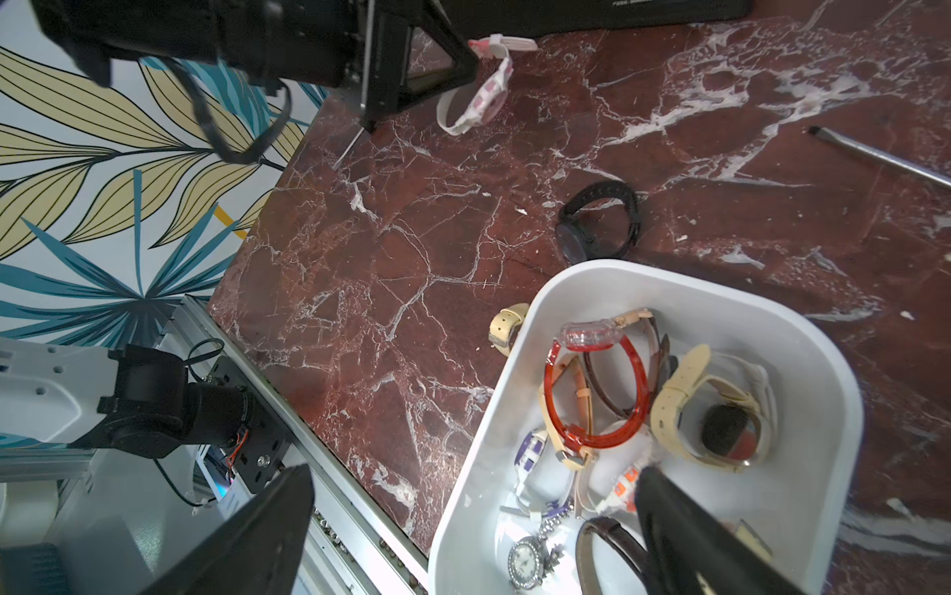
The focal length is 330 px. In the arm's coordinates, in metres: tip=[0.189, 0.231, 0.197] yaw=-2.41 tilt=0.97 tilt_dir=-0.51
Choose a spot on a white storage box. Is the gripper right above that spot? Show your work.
White storage box: at (787, 497)
Spot straight below the gripper: (568, 469)
Gap right in the image ≈ 0.118 m
Gap up in the image ≈ -0.011 m
Image right, in the arm's axes = (cos(yaw), sin(yaw)) = (cos(-2.41), sin(-2.41)) = (-0.744, -0.668)
Image up, in the arm's axes = (-sin(yaw), cos(yaw)) = (0.668, -0.744)
Move = gap right * image right + gap up * image up = 0.118 * (-0.744, -0.668) + (-0.011) * (0.668, -0.744) = (-0.095, -0.071) m
Goal = tip + move = (0.189, 0.231) + (-0.095, -0.071) = (0.094, 0.160) m
Length of the move = sqrt((-0.095)^2 + (-0.071)^2) = 0.119 m
Lined up (within 0.02 m)? 0.119 >= 0.02, so no
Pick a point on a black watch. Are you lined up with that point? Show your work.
Black watch: at (579, 244)
Spot straight below the gripper: (568, 469)
Gap right in the image ≈ 0.028 m
Gap up in the image ≈ 0.148 m
Image right, in the arm's axes = (cos(yaw), sin(yaw)) = (cos(-2.41), sin(-2.41)) = (-0.744, -0.668)
Image up, in the arm's axes = (-sin(yaw), cos(yaw)) = (0.668, -0.744)
Move = gap right * image right + gap up * image up = 0.028 * (-0.744, -0.668) + 0.148 * (0.668, -0.744) = (0.078, -0.129) m
Goal = tip + move = (0.189, 0.231) + (0.078, -0.129) = (0.267, 0.102) m
Length of the move = sqrt(0.078^2 + (-0.129)^2) = 0.151 m
Lined up (within 0.02 m)? 0.151 >= 0.02, so no
